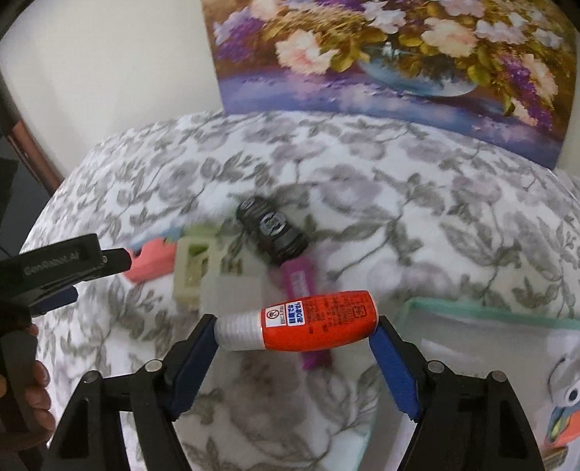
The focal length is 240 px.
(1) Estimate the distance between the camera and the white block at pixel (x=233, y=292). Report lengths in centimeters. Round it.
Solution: 14
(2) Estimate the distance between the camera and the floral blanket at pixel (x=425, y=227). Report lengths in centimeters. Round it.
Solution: 19
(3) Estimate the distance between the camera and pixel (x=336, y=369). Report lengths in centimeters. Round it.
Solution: 14
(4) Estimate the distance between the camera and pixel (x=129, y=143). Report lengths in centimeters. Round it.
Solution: 41
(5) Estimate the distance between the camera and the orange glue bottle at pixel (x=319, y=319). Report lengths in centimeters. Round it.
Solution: 10
